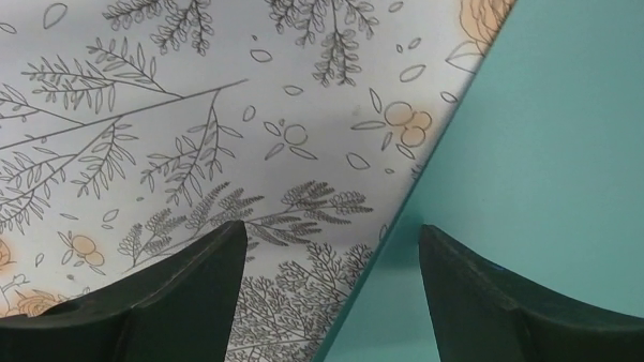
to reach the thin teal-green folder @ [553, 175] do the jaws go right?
Yes

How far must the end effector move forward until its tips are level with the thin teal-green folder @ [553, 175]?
1.7cm

